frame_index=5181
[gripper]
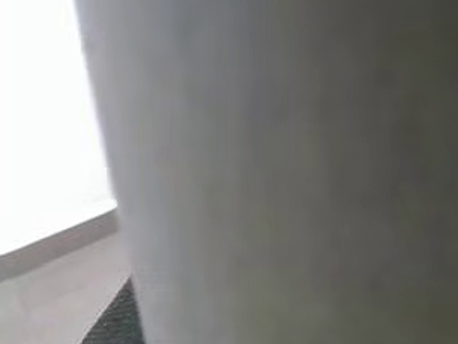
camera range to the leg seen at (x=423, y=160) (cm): 4.7
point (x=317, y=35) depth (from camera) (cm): 4.4
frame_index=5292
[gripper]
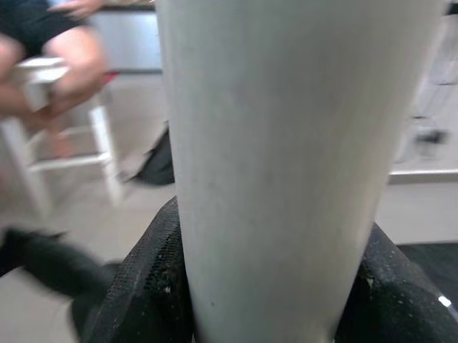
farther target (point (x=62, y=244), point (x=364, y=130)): point (x=62, y=244)
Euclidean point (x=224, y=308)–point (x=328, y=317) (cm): 2.1
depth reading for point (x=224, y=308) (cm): 5.7
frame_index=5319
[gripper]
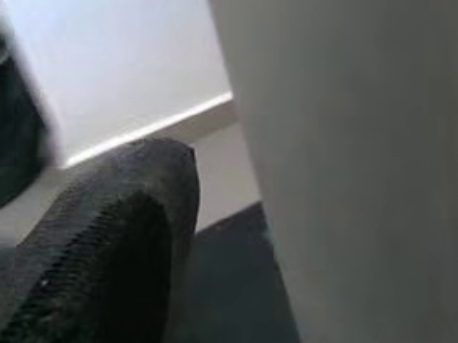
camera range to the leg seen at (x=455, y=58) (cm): 4.5
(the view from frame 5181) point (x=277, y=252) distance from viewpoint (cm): 5.5
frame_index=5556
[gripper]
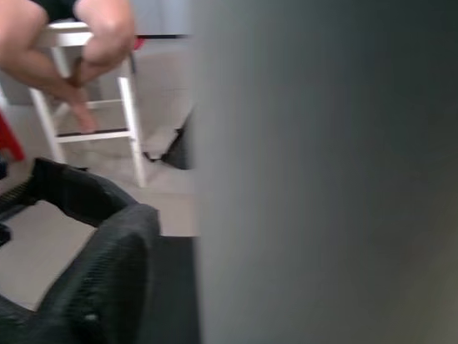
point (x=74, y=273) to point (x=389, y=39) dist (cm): 6.6
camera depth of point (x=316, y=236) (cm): 5.7
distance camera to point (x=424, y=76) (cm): 4.6
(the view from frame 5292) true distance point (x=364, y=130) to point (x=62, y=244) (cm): 15.9
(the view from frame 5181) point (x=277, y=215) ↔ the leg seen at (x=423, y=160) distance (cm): 1.3
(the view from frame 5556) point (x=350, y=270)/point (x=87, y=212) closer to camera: point (x=350, y=270)
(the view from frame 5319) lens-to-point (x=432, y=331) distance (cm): 5.9
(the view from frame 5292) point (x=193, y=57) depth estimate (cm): 4.5
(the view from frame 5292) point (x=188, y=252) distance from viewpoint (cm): 5.8
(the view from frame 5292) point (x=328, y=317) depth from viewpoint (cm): 5.9
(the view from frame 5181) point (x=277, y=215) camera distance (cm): 5.3
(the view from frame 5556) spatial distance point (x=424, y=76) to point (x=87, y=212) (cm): 15.6
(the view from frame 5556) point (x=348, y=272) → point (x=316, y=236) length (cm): 1.1
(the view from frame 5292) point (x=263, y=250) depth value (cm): 5.1
